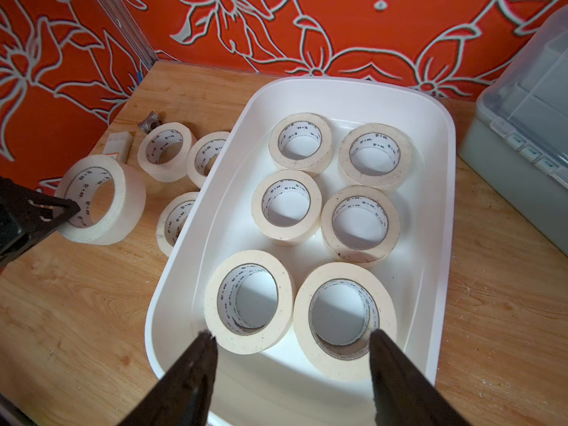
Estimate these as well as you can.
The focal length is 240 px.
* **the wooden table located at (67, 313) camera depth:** 0.433 m
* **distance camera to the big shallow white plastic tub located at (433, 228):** 0.307 m
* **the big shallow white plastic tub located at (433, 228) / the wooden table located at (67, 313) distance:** 0.605 m
